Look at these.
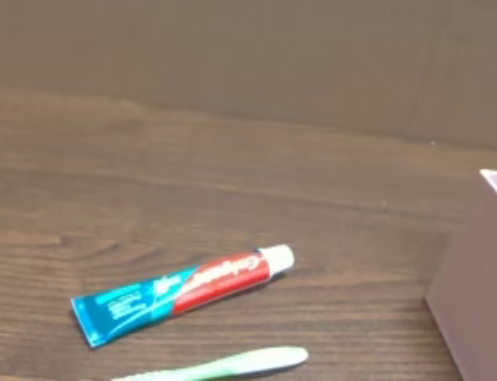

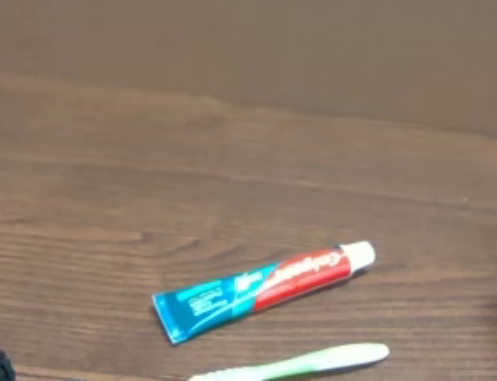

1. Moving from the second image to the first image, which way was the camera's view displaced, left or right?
Right.
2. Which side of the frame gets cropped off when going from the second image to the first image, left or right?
Left.
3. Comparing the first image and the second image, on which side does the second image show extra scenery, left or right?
Left.
